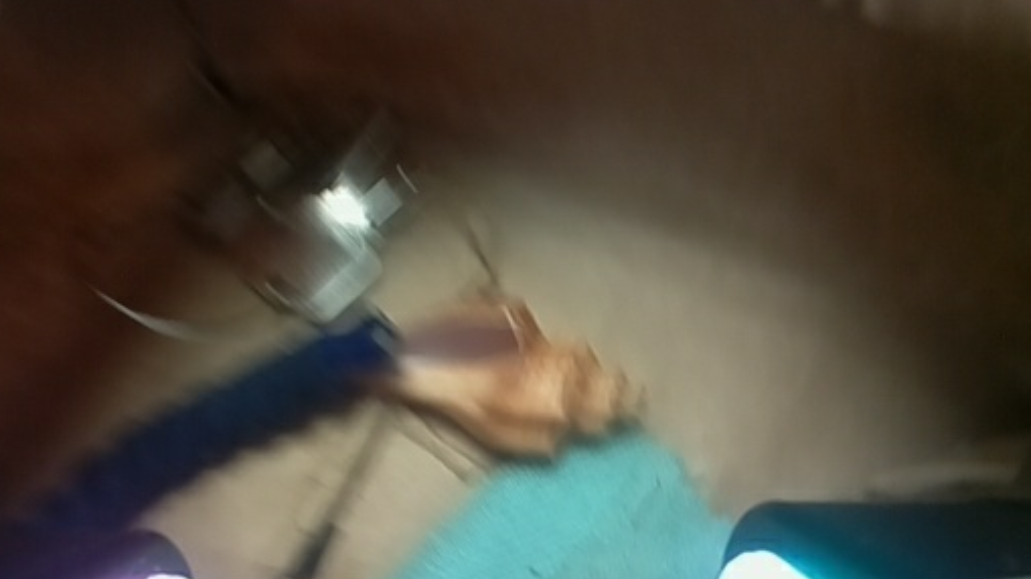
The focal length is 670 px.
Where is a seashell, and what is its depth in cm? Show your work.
Location: (479, 367)
Endpoints: (416, 327), (607, 429)
Apparent size = √((607 - 416)² + (429 - 327)²) = 217 px
Real size ≈ 4.9 cm
Depth = focal length × real size / apparent size = 670 × 4.9 / 217 = 15.1 cm
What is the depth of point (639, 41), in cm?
13.9
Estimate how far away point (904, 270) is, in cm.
13.9
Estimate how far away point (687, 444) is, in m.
0.149
